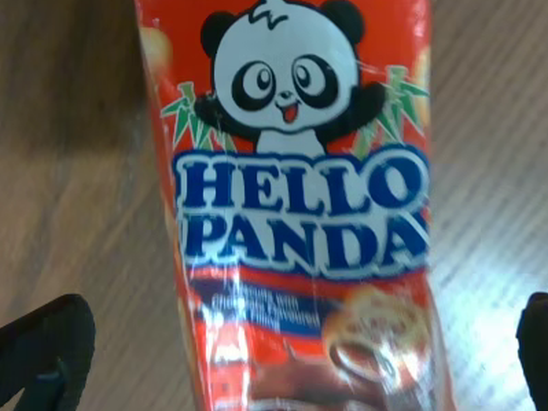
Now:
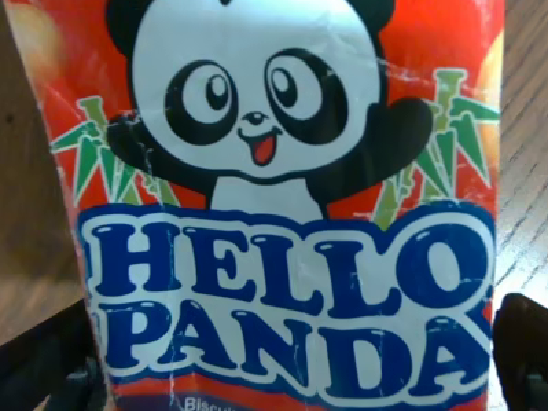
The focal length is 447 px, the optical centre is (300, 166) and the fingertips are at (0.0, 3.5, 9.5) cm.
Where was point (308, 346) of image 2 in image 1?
[314, 238]
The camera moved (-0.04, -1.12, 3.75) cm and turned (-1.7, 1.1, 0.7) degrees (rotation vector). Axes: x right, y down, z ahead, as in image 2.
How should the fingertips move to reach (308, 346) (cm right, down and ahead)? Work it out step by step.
Same point in image 1: (314, 238)
Lens distortion: small
Without the rotation = (314, 238) rotated by (1.7, -1.1, -0.7) degrees = (306, 224)
Disparity in y = 224 − 346 = -122 px
Pixels from centre = 224 − 166 = 58 px
Depth = (focal length × move down − pixels from centre × move ahead) / disparity = (447 × (-1.12) − 58 × 3.75) / (-122) = (-500.64 − 217.5) / (-122) = -718.14 / (-122) = 5.9 cm
Right of the camera = (x − centre x) × depth / focal length = (308 − 300) × 5.9 / 447 = 0.1 cm
Down from the camera = (y − centre y) × depth / focal length = (346 − 166) × 5.9 / 447 = 2.4 cm
From the fingertips = (right, down, depth) − fingertips = (0.1, 2.4, 5.9) − (0.0, 3.5, 9.5) = (0.1, -1.1, -3.6) cm
Would closing now pinch that exact spot? no
